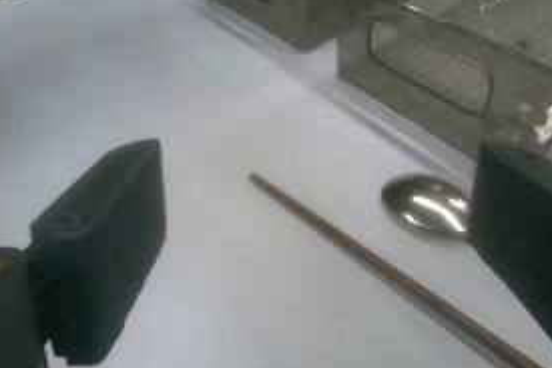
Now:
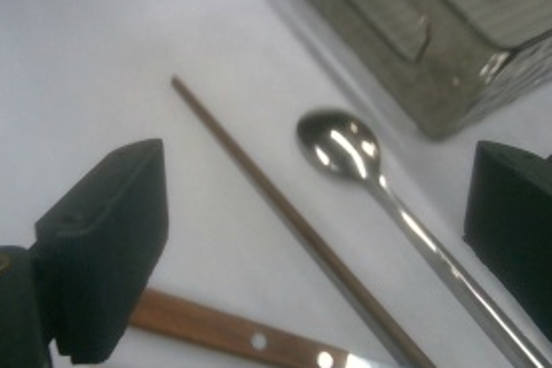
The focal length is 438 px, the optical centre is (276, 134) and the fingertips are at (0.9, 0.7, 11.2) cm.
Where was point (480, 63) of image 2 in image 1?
[549, 99]
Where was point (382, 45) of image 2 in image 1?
[443, 105]
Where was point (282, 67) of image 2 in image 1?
[349, 146]
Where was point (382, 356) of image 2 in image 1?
out of view
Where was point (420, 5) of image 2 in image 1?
[475, 59]
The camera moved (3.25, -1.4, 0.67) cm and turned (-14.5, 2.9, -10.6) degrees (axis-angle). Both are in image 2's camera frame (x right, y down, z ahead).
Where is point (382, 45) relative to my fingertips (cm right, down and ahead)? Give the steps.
In image 1: (443, 105)
Lens distortion: small
Corrected for the turn = (443, 105) rotated by (14.5, -2.9, 10.6) degrees = (437, 22)
Shift in x = 437 − 382 = 55 px
Pixels from centre = 437 − 276 = 161 px
Depth = (focal length × move right − pixels from centre × move ahead) / shift = (438 × 3.25 − 161 × 0.67) / 55 = (1423.5 − 107.87) / 55 = 1315.63 / 55 = 23.9 cm
Right of the camera = (x − centre x) × depth / focal length = (382 − 276) × 23.9 / 438 = 5.8 cm
Down from the camera = (y − centre y) × depth / focal length = (45 − 134) × 23.9 / 438 = -4.9 cm
From the fingertips = (right, down, depth) − fingertips = (5.8, -4.9, 23.9) − (0.9, 0.7, 11.2) = (4.9, -5.6, 12.7) cm
Is that point where the fingertips would close? no
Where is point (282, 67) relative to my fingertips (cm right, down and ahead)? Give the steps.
In image 1: (349, 146)
Lens distortion: small
Corrected for the turn = (349, 146) rotated by (14.5, -2.9, 10.6) degrees = (335, 46)
Shift in x = 335 − 282 = 53 px
Pixels from centre = 335 − 276 = 59 px
Depth = (focal length × move right − pixels from centre × move ahead) / shift = (438 × 3.25 − 59 × 0.67) / 53 = (1423.5 − 39.53) / 53 = 1383.97 / 53 = 26.1 cm
Right of the camera = (x − centre x) × depth / focal length = (282 − 276) × 26.1 / 438 = 0.4 cm
Down from the camera = (y − centre y) × depth / focal length = (67 − 134) × 26.1 / 438 = -4.0 cm
From the fingertips = (right, down, depth) − fingertips = (0.4, -4.0, 26.1) − (0.9, 0.7, 11.2) = (-0.5, -4.7, 14.9) cm
Is that point where the fingertips would close? no
